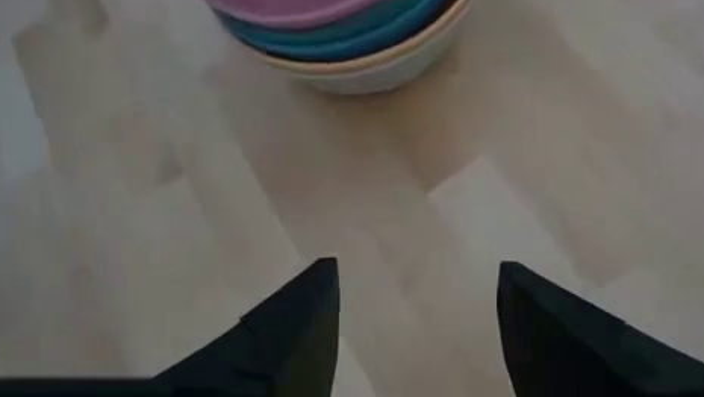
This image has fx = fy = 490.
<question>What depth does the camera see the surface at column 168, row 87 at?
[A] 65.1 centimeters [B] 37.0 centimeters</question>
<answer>[B] 37.0 centimeters</answer>
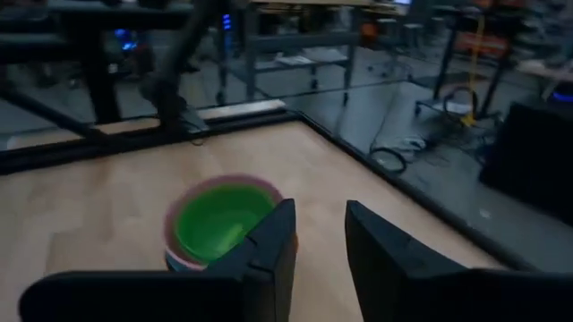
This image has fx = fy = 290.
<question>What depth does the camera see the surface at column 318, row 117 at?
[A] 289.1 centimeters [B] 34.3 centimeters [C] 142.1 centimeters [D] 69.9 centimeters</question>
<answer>[A] 289.1 centimeters</answer>
